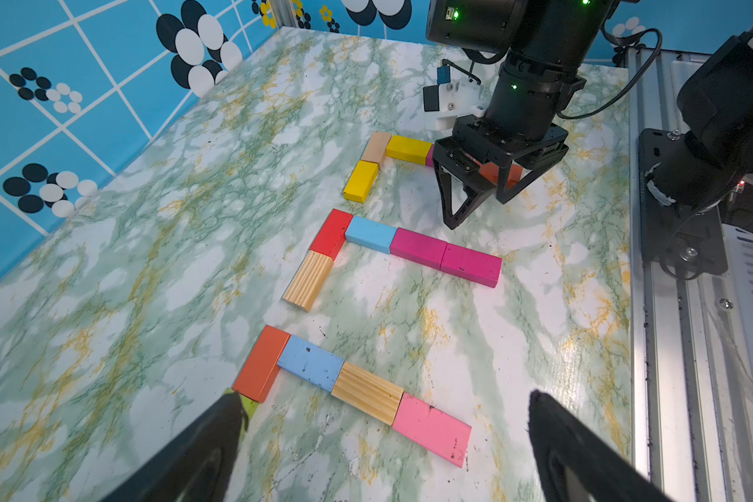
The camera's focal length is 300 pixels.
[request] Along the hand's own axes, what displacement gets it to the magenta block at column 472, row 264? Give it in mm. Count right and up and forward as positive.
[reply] 101, -79, 211
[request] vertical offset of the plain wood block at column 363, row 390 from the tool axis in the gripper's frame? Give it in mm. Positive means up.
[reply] -145
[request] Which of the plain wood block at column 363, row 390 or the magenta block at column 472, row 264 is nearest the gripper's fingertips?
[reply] plain wood block
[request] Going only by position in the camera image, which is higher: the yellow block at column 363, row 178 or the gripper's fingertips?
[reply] the yellow block at column 363, row 178
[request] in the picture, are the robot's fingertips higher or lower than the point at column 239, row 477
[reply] higher
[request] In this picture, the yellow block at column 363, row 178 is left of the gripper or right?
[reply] left
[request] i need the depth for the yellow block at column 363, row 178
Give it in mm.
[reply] 401
